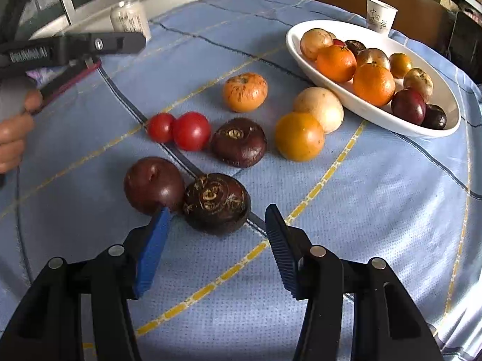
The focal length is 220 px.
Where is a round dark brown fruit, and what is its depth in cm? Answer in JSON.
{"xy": [153, 181], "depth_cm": 12.7}
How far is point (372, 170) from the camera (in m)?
0.150
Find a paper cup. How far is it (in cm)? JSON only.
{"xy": [380, 14], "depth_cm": 28.0}
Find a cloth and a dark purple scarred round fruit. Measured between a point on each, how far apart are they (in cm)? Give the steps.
Cloth: at (231, 328), depth: about 9.4 cm
Dark purple scarred round fruit: at (216, 200), depth: about 12.8 cm
Offset in the image plane: about 7.1 cm
Depth offset = 12.8 - 9.4 = 3.4 cm
Distance = sqrt(offset in the image plane^2 + depth offset^2) = sqrt(7.1^2 + 3.4^2) = 7.9 cm
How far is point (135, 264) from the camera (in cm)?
7.0
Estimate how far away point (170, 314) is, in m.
0.100
